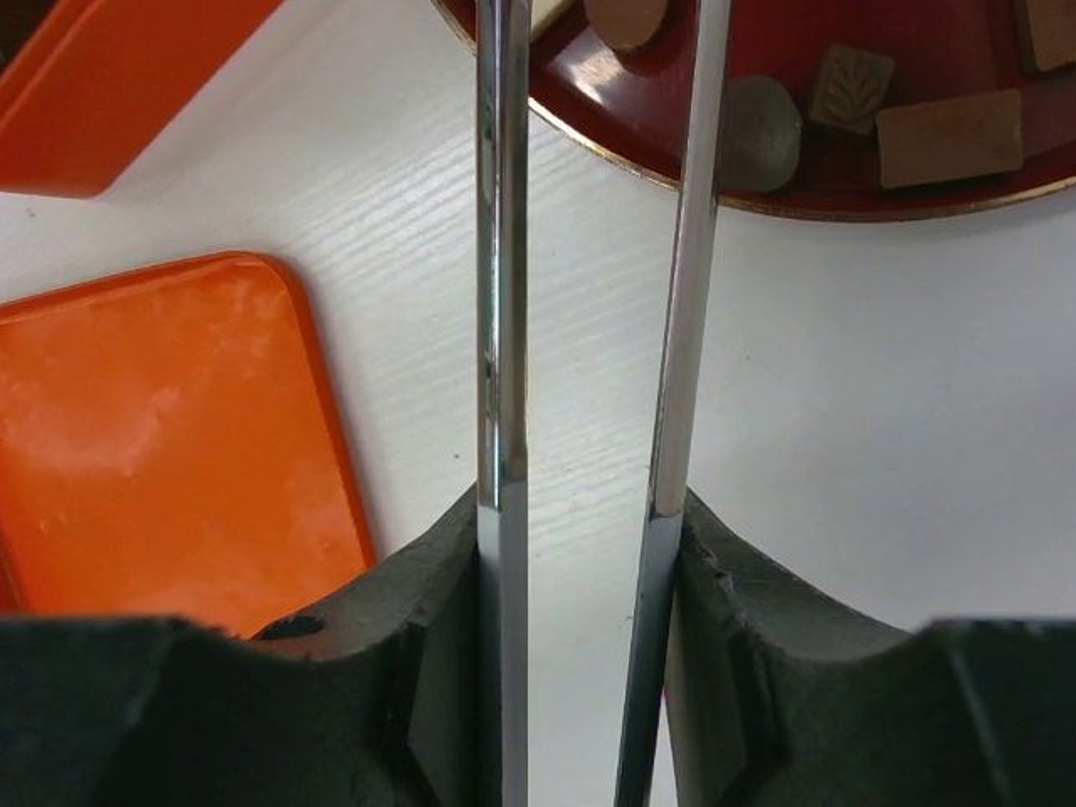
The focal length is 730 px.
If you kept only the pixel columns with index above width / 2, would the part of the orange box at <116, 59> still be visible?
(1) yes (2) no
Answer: 2
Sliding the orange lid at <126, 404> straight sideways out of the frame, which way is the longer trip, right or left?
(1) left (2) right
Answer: 2
